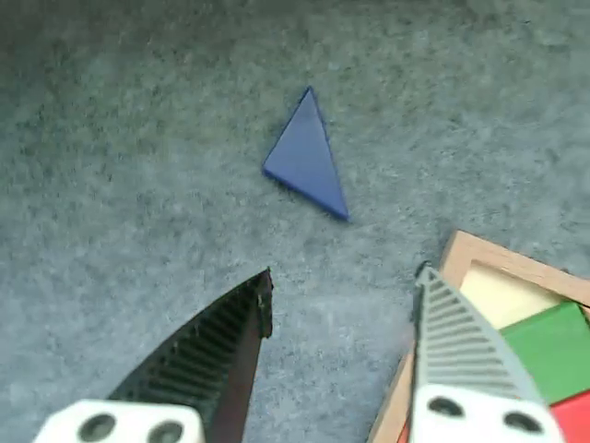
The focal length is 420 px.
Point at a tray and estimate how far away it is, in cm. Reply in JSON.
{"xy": [498, 256], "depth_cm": 18.3}
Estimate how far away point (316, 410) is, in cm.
19.6
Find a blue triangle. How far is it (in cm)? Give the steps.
Pixel: (306, 157)
Edges: (263, 171), (331, 153)
Span in pixels = sqrt((331 - 263)**2 + (171 - 153)**2) = 70 px
Physical span ~ 3.3 cm
Distance from the camera = focal length * physical span / span in pixels = 420 * 3.3 / 70 = 19.8 cm
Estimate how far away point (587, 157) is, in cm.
19.1
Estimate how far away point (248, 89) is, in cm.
20.7
